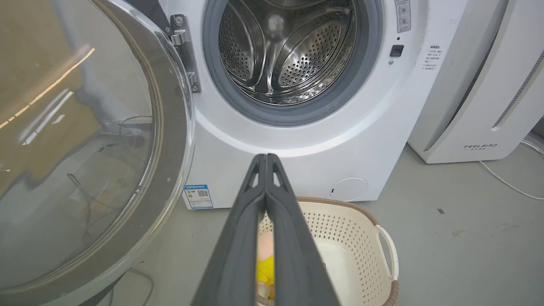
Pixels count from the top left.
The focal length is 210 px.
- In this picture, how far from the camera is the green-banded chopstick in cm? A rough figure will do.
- I don't see a green-banded chopstick.
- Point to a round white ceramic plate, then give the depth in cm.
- The camera can't see the round white ceramic plate from here.
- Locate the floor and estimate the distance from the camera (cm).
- column 467, row 237, 58 centimeters
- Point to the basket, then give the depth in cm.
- column 361, row 225, 50 centimeters
